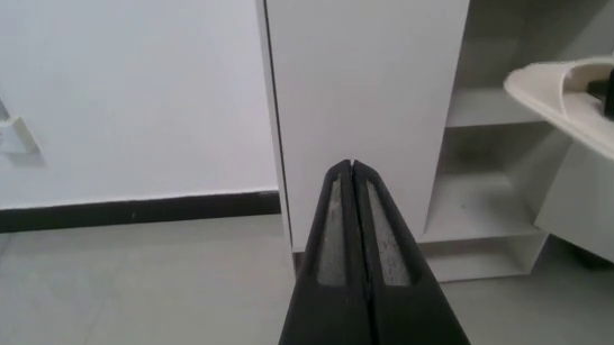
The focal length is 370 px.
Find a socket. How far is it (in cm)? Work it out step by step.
Position in the image: (6, 135)
Edges: (3, 122), (9, 153)
Span in the image = √((9 - 3)² + (153 - 122)²) = 32 px
True span ≈ 5.5 cm
Distance from the camera = focal length · true span / span in the image = 370 · 5.5 / 32 = 63.6 cm
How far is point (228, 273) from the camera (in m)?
0.665
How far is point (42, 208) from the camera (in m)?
0.712
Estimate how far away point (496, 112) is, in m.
0.519
